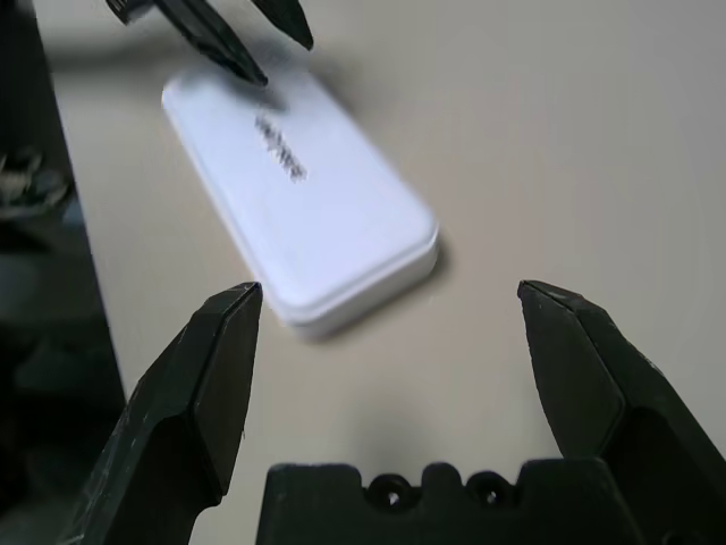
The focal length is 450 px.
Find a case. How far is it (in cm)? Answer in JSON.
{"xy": [301, 193], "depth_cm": 22.7}
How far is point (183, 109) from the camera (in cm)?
27.1
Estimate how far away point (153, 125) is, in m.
0.30
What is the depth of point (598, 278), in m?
0.21
